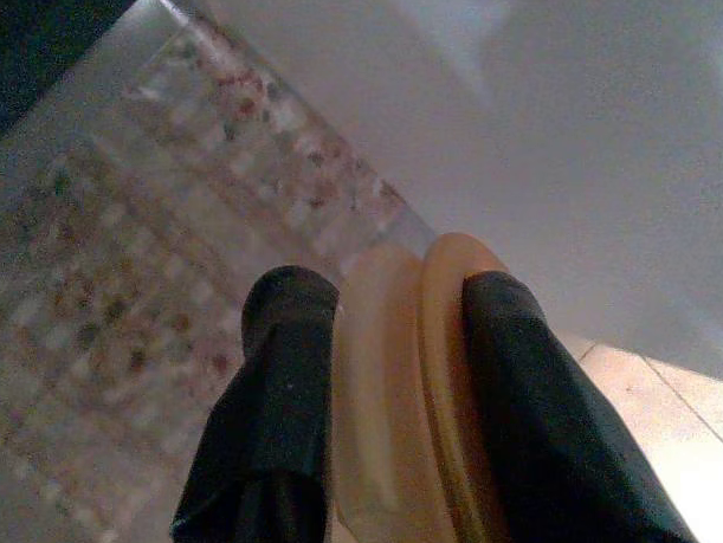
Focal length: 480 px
Operator: Let me know the depth of the point at (189,308).
Options: 2832 millimetres | 645 millimetres | 1351 millimetres
Robot: 645 millimetres
Operator: Of the point at (142,473) and the point at (464,324), which sits deeper in the scene?
Options: the point at (142,473) | the point at (464,324)
Robot: the point at (142,473)
Operator: I'm trying to figure out how much farther back the point at (406,217) is than the point at (645,165). Any idea?
Options: 1120 millimetres | 449 millimetres | 709 millimetres | 285 millimetres
Robot: 449 millimetres
Operator: What's the distance between the point at (678,168) and the point at (142,473)?
Options: 1392 millimetres | 708 millimetres
Robot: 708 millimetres
Operator: 30 millimetres: is the point at (549,351) farther than that from the camera?
Options: Yes | No
Robot: Yes
